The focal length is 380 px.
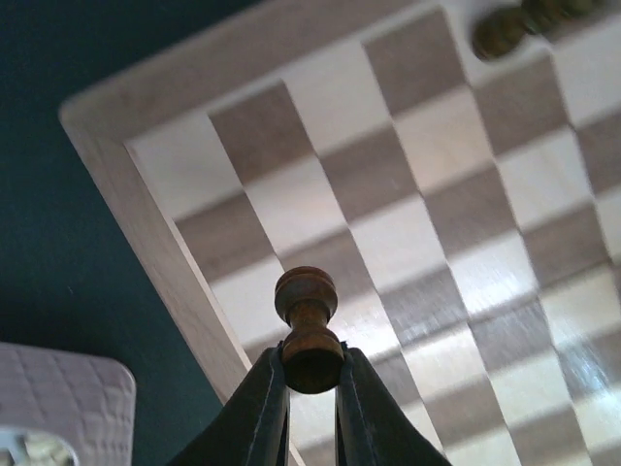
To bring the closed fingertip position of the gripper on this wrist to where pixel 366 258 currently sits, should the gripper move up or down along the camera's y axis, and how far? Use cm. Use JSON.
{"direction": "up", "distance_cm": 2.4}

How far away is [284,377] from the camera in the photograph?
76 mm

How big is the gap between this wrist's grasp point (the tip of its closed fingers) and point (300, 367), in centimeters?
1.5

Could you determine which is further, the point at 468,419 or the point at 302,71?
the point at 468,419

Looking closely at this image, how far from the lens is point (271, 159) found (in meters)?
0.14

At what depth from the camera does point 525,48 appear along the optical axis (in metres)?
0.14

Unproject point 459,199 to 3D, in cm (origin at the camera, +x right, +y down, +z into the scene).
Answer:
(5.7, -1.4, 14.7)

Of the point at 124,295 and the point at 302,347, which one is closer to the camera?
the point at 302,347

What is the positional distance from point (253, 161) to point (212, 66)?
0.04 m

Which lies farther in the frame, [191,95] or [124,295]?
[124,295]

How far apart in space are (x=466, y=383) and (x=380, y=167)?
0.10 meters

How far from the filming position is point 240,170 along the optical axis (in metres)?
0.14

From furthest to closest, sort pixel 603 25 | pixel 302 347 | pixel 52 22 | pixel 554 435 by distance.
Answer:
pixel 554 435
pixel 52 22
pixel 603 25
pixel 302 347

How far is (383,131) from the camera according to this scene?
0.463 feet

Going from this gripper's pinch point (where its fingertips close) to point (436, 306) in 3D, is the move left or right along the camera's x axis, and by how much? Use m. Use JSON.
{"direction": "right", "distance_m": 0.051}

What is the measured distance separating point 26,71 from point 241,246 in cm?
11.8

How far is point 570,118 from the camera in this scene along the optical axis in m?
0.14

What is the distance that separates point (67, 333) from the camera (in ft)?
0.61

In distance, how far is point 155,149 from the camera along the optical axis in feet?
0.47

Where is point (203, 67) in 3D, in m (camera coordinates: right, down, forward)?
(-0.039, -0.060, 0.135)

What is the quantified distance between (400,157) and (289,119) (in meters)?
0.04

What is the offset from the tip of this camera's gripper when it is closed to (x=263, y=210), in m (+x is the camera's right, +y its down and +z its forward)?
(-0.019, -0.043, 0.052)

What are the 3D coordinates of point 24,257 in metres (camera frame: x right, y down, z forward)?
(-0.135, 0.011, 0.177)

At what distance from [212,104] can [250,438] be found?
0.386 feet

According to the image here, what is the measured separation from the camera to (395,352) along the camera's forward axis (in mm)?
162

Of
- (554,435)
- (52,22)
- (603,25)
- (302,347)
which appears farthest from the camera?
(554,435)

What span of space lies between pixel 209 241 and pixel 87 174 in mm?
69
